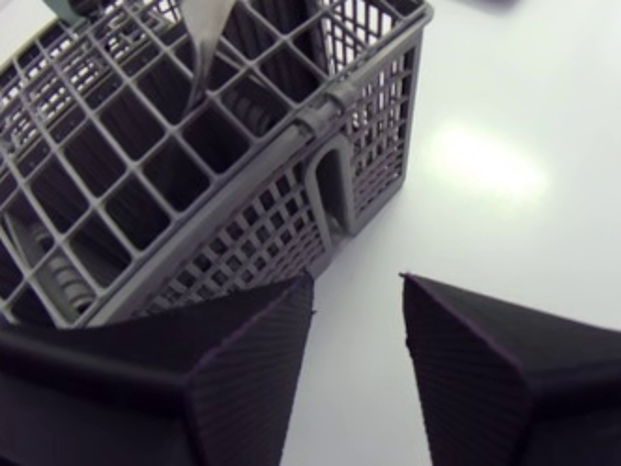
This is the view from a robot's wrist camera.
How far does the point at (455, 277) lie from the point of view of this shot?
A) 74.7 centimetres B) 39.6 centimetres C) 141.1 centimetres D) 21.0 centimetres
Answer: D
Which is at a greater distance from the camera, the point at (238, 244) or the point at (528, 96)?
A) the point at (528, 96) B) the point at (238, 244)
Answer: A
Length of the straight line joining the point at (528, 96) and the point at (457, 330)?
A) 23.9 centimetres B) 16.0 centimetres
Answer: A
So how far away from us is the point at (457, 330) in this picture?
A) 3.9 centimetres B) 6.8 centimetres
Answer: B
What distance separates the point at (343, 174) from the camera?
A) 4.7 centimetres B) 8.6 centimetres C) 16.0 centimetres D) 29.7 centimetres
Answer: C
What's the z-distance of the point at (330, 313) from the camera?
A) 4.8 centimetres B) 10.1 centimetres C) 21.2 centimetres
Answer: C
